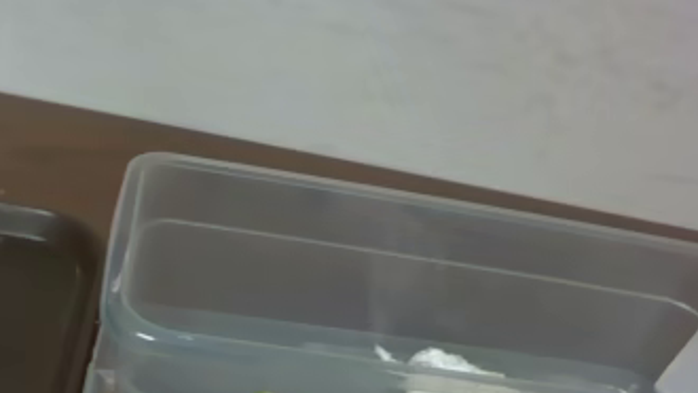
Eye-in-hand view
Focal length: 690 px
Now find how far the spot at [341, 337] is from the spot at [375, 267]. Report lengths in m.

0.048 m

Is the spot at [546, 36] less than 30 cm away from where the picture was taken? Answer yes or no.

no

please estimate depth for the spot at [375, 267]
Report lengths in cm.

35.7 cm

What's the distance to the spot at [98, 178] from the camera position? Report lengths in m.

0.478 m

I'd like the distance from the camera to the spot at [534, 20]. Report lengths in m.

0.600 m

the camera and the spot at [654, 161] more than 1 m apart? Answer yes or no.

no

